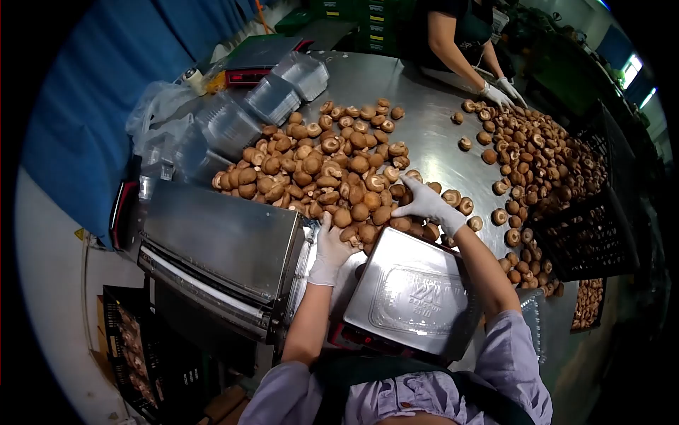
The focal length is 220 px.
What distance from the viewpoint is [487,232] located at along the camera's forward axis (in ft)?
1.757

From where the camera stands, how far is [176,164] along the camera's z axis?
20.08 inches

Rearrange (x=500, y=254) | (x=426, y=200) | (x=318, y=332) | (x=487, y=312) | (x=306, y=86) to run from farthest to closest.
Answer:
(x=306, y=86)
(x=500, y=254)
(x=426, y=200)
(x=318, y=332)
(x=487, y=312)

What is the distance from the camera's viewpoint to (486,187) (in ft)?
1.854

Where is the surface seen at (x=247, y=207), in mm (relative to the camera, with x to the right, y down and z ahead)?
(-202, -21, 411)

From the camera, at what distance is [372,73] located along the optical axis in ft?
2.317

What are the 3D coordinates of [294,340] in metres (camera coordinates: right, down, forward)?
(-0.101, 0.236, 0.364)

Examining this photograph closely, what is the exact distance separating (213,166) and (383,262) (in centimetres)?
52.2

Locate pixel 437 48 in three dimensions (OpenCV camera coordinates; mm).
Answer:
(290, -543, 493)

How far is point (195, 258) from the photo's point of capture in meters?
0.409

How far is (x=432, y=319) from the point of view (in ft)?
1.299

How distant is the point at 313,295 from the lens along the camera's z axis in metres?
0.426

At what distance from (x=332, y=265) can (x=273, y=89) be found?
57.8 centimetres

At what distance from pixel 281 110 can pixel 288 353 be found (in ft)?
2.121

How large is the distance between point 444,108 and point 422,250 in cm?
54.1

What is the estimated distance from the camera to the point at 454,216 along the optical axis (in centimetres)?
39.4

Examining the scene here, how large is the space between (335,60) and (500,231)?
88.5 cm

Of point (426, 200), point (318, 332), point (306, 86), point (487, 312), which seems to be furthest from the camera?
point (306, 86)

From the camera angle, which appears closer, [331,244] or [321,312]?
[321,312]

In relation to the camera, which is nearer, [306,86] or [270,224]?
[270,224]

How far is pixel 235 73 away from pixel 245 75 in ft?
0.238

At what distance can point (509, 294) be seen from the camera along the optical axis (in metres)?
0.284
